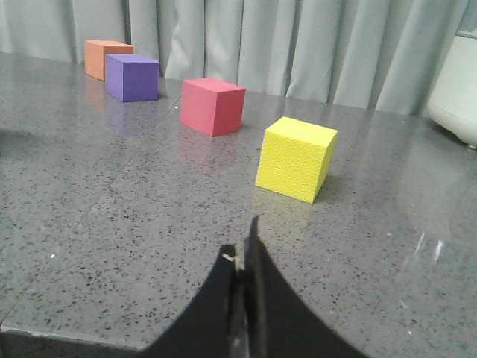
Q1. Should the orange cube at [97, 48] be slid right or left to be centred horizontally, assuming the camera doesn't move?
a) right
b) left
A1. a)

Q2. Which way, left or right, should the pink cube at [212, 101] be dragged across the image to reach the orange cube at [97, 48]?
a) right
b) left
A2. b)

Q3. If the robot picked up the yellow foam cube at [297, 148] and carried it to the orange cube at [97, 48], would that object end up farther from the camera or closer to it than where it started?
a) closer
b) farther
A3. b)

Q4. Is the pink cube at [212, 101] over 0.04 metres across?
a) No
b) Yes
A4. b)

